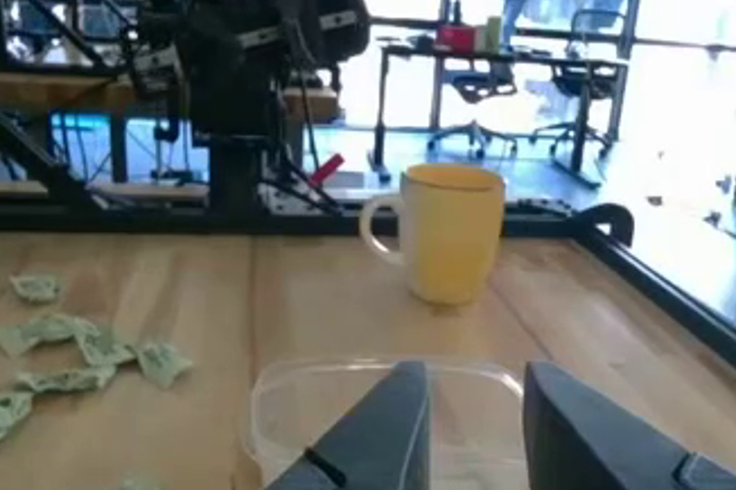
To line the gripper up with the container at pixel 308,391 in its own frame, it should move 7.4 centimetres to the left and 14.1 centimetres down.
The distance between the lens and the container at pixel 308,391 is 39.7 centimetres.
